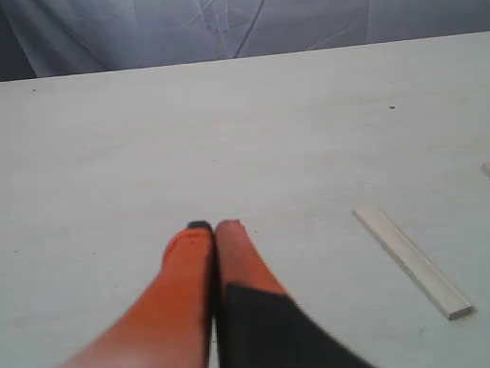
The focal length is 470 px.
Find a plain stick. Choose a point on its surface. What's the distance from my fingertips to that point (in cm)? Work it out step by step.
Where the fingertips would meet: at (217, 254), depth ≈ 12.0 cm
Plain stick: at (412, 259), depth ≈ 34.4 cm
Forward = object depth − fingertip depth = 34.4 − 12.0 = 22.4 cm
Right of the fingertips ≈ 14.5 cm
Down from the fingertips ≈ 6.3 cm
Straight-line distance = √(forward² + right² + down²) = √(22.4² + 14.5² + 6.3²) = 27.4 cm
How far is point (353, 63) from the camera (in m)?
0.658
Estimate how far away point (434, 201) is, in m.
0.399
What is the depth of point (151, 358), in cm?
6.3
